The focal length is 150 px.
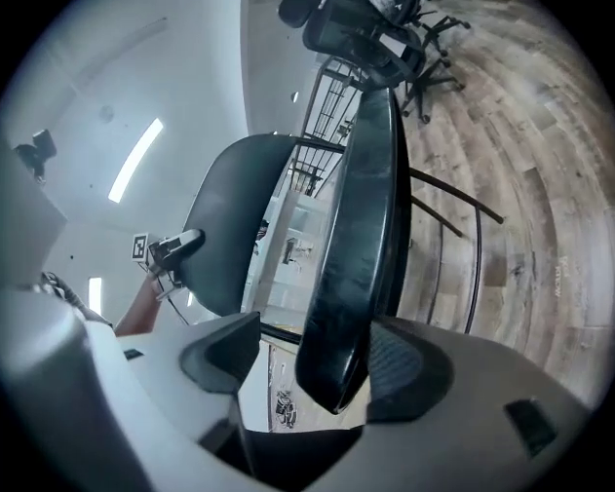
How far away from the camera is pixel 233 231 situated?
0.266m

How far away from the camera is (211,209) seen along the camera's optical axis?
273 mm

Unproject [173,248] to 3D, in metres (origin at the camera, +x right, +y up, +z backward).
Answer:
(-0.279, -0.008, -0.245)

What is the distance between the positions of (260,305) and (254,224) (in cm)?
40.0

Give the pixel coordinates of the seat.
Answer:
[362, 222]

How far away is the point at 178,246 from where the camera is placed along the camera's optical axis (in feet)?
0.820

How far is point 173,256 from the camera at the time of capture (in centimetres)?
24.8

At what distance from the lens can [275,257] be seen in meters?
0.567

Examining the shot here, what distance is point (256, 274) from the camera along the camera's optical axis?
533 mm

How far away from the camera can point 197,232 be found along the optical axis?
0.856 ft

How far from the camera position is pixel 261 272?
53.7cm

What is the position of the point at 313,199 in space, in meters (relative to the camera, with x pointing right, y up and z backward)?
(0.026, 0.209, -0.635)
